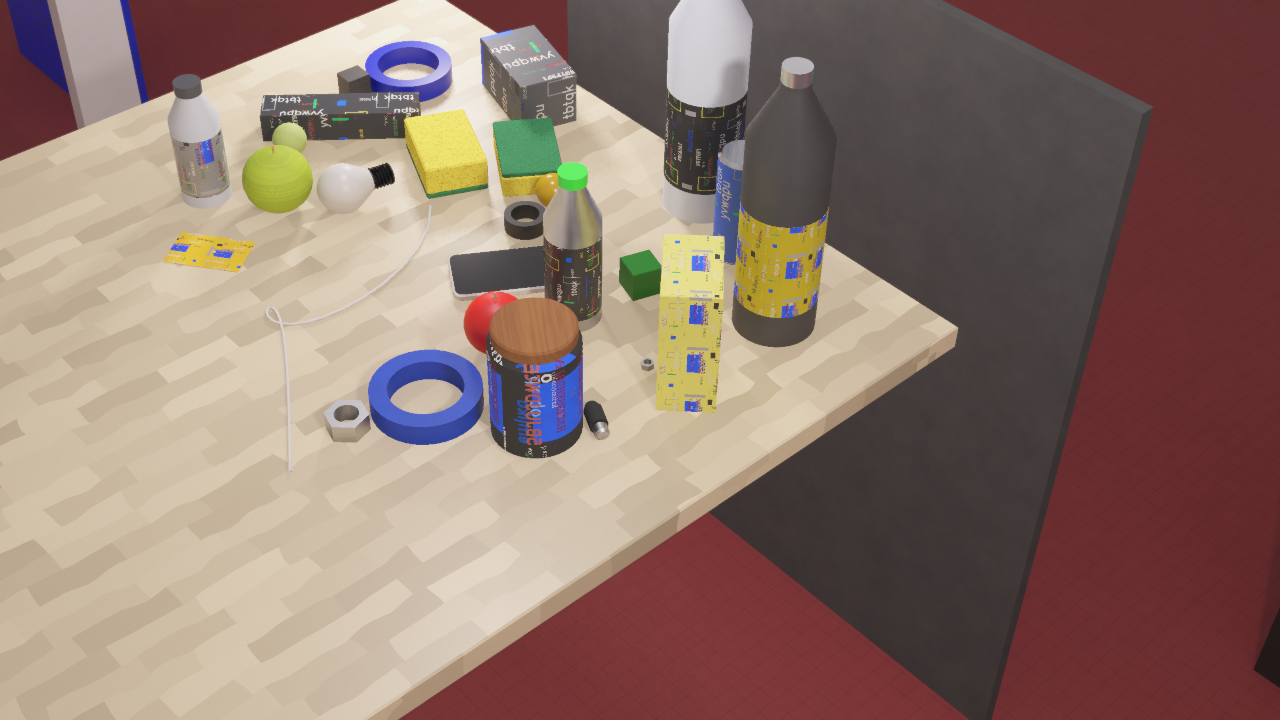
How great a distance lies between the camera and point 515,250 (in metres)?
1.847

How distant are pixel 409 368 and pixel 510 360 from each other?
0.182 m

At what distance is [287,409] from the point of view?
5.444 ft

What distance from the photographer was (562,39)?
13.002ft

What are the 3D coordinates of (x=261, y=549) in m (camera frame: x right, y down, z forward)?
(-0.342, 0.171, 1.527)

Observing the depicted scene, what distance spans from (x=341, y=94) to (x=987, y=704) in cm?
128.5

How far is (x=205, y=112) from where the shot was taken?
1838 millimetres

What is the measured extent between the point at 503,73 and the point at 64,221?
1.746ft

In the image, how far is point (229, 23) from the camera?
13.074ft

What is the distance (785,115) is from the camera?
1585 mm

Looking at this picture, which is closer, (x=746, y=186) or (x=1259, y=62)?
(x=746, y=186)

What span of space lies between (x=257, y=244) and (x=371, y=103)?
25.2 centimetres

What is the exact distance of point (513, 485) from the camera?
1.593 meters

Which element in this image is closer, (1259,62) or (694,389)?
(694,389)

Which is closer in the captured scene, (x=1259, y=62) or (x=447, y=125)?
(x=447, y=125)

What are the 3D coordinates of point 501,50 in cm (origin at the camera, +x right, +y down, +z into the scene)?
(-16.7, -37.4, 204.2)

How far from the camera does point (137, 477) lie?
5.219 feet
